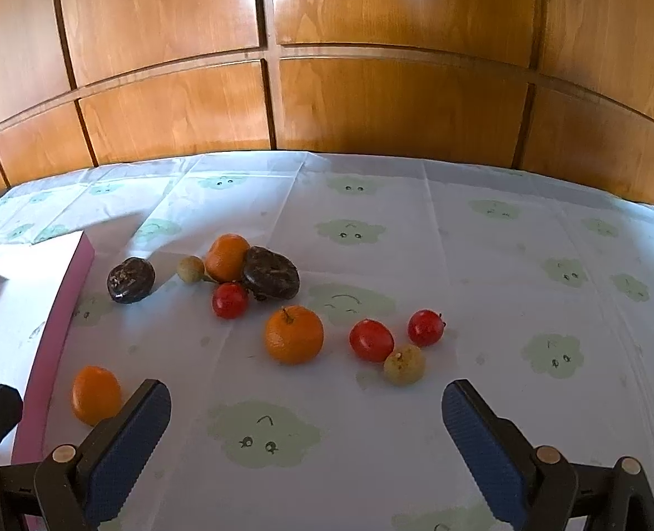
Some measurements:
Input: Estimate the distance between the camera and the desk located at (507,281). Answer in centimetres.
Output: Around 29 cm.
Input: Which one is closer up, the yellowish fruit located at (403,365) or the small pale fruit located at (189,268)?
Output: Closer: the yellowish fruit
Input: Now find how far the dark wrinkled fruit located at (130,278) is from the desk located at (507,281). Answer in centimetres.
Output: I get 33 cm.
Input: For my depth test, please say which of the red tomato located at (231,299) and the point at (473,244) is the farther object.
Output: The point at (473,244), I'd say.
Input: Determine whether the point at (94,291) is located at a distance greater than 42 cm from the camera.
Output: no
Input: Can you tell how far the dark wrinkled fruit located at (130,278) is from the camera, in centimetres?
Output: Roughly 25 cm.
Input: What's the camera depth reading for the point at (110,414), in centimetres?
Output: Estimated at 17 cm.
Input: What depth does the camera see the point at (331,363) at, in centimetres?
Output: I'd say 23 cm.
